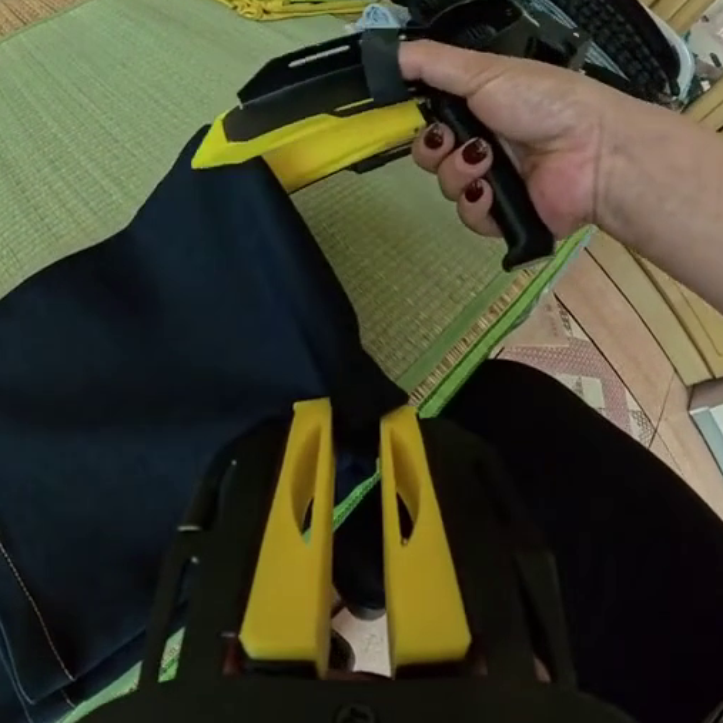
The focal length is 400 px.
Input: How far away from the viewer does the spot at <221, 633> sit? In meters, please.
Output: approximately 0.056 m
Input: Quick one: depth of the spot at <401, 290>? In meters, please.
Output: approximately 0.319 m
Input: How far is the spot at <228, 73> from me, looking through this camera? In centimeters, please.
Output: approximately 38.3 cm
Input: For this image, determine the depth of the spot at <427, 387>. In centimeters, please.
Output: approximately 29.2 cm
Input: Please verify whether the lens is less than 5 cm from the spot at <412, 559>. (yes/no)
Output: no
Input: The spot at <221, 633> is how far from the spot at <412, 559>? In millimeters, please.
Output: approximately 39 mm
